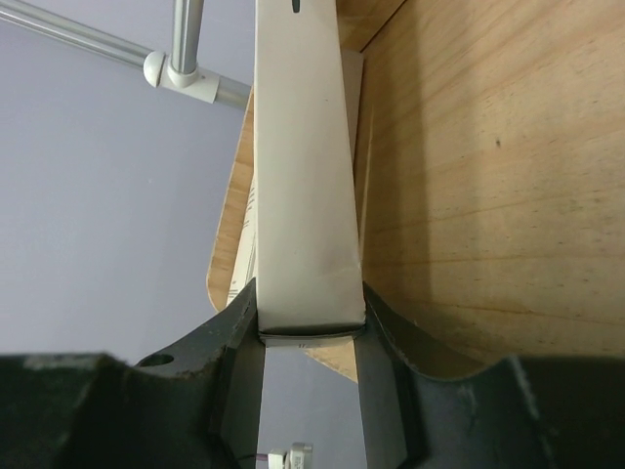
Work out whether the spot at (474, 331) or the spot at (460, 117) is the more distant one.
the spot at (460, 117)
What's the depth to the spot at (42, 115)?
64.4 cm
Tell me if the spot at (279, 367) is nearer to the camera than 33 cm.
no
Tell me the distance from the viewpoint to the spot at (575, 247).
8.4 cm
how far the spot at (132, 270) from the spot at (42, 115)
30.2 cm
Check whether the distance from the camera to the spot at (380, 239) is below 32 cm.
yes
For this image, is the spot at (132, 270) less than 130 cm away from the camera?
yes
If you measured straight from the spot at (460, 117) to the spot at (474, 331) with a ruler, what would you get?
7.3 cm
